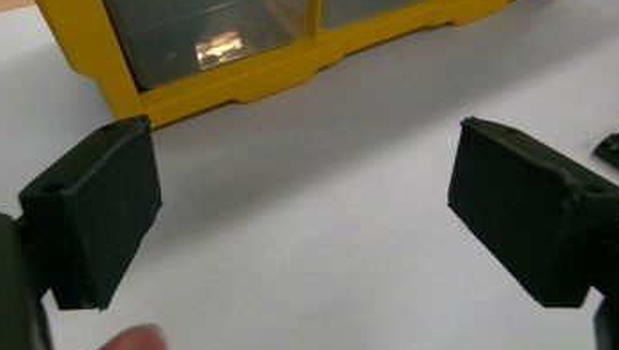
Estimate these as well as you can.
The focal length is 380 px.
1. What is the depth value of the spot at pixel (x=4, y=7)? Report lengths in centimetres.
35.2
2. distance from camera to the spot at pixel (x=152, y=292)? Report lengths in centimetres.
17.1
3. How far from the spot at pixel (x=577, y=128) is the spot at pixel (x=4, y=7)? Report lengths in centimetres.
49.6
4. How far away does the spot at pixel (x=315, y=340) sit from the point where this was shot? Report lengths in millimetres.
163
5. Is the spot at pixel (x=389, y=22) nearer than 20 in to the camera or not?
yes
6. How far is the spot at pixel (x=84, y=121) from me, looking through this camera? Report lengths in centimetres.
23.2
